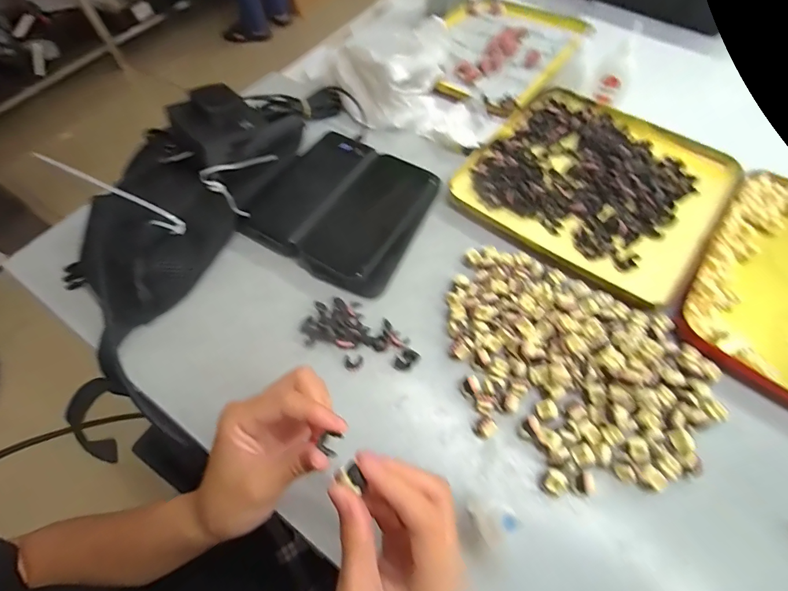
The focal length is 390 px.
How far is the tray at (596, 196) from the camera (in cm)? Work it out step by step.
Edges: (470, 154), (695, 268)
Real span ≈ 27.5 cm
Span in pixels = √((695 - 470)² + (268 - 154)²) = 252 px
Depth = focal length · real span / span in pixels = 390 · 27.5 / 252 = 42.6 cm
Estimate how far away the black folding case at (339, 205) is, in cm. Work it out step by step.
Edges: (270, 182), (402, 255)
Real span ≈ 15.8 cm
Span in pixels = √((402 - 270)² + (255 - 182)²) = 151 px
Depth = focal length · real span / span in pixels = 390 · 15.8 / 151 = 40.8 cm
